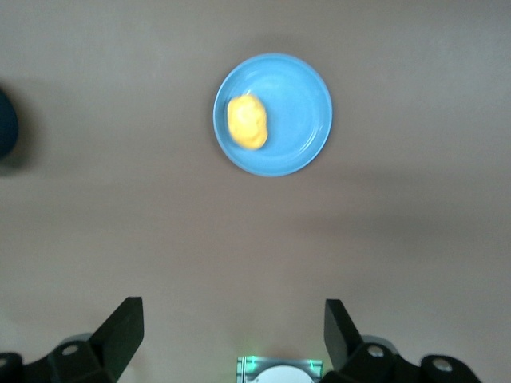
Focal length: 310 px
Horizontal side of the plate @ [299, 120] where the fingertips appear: left
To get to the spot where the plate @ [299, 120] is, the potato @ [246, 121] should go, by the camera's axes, 4 inches to the right, 1 inch up and 2 inches forward.
